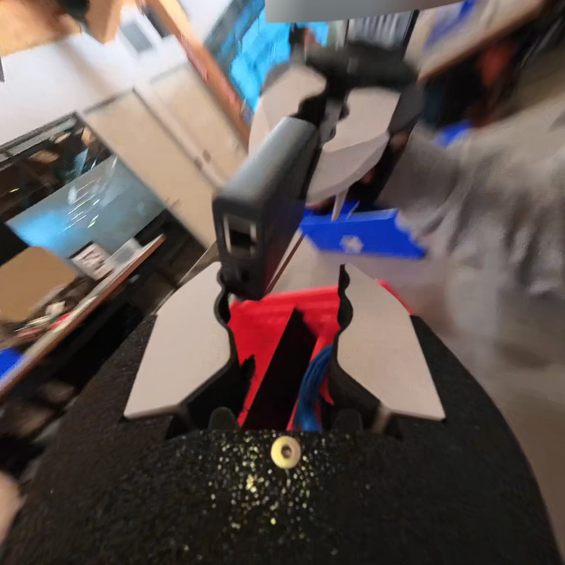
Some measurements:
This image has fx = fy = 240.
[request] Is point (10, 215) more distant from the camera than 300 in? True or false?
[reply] false
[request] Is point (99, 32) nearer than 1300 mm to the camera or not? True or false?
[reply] false
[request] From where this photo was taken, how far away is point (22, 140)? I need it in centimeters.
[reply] ~282.6 cm
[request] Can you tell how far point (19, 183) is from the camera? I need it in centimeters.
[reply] ~284.4 cm
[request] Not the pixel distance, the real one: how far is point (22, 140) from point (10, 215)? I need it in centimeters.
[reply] ~88.1 cm
